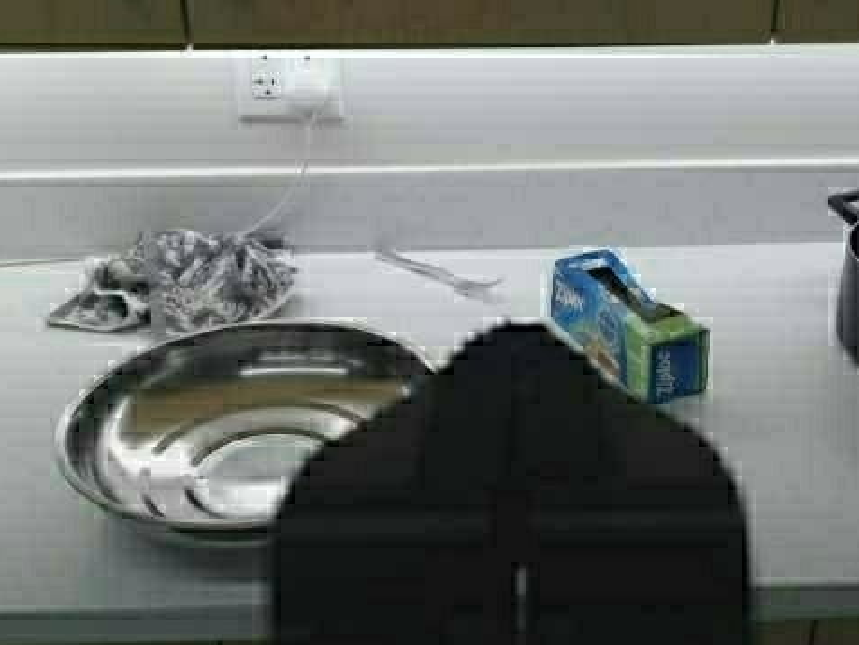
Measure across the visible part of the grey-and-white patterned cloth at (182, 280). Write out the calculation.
True size ≈ 19.3 cm
Edge pixels: (87, 280), (292, 280)
Size in the image = 292 − 87 = 205 px
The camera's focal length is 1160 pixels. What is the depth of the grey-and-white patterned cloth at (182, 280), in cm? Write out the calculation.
Depth = focal length × true size / size in the image = 1160 × 19.3 / 205 = 109.2 cm
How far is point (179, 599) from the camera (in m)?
0.753
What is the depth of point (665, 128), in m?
1.216
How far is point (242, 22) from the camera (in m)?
0.822
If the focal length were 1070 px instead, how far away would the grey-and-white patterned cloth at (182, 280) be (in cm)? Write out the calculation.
Depth = focal length × true size / size in the image = 1070 × 19.3 / 205 = 100.7 cm
